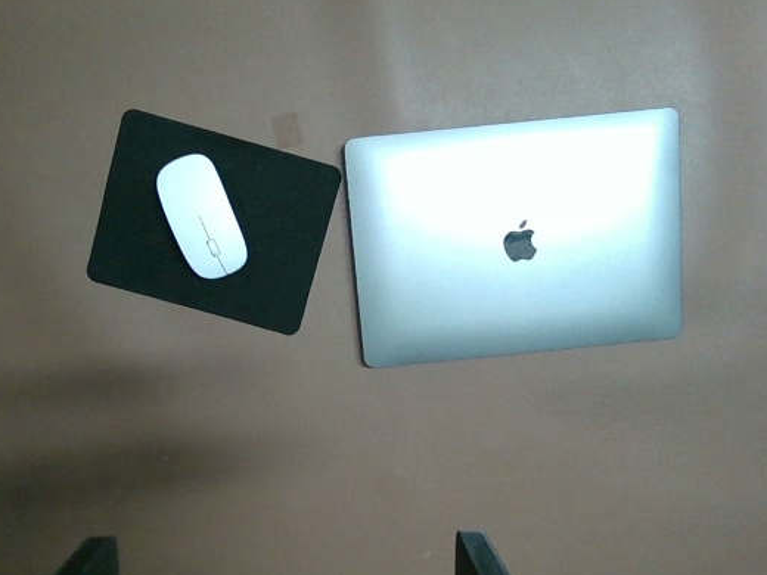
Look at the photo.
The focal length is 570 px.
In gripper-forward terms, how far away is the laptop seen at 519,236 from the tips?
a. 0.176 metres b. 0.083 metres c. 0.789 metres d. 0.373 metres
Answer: d
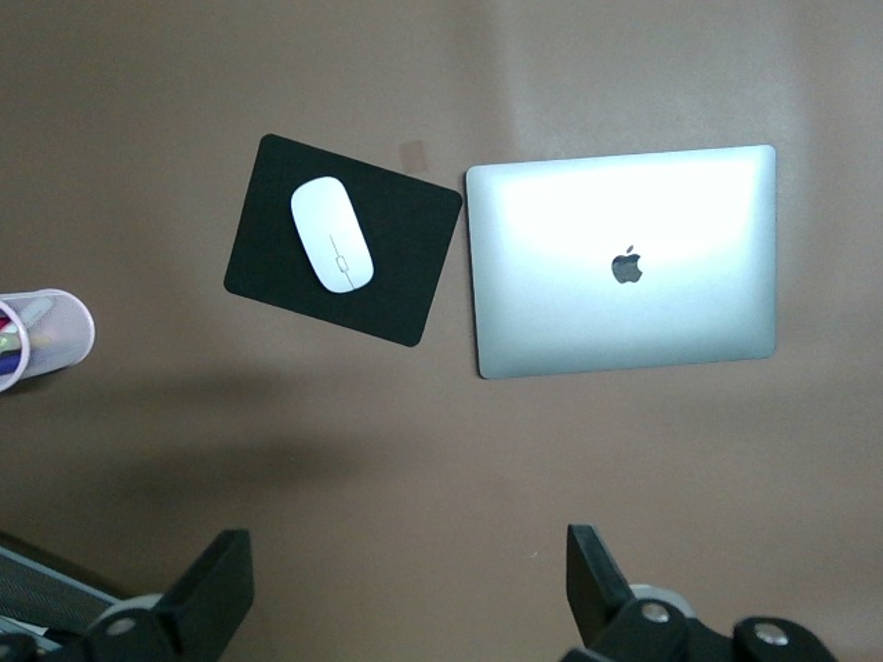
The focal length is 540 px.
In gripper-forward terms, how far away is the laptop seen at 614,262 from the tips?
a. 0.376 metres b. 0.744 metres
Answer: a
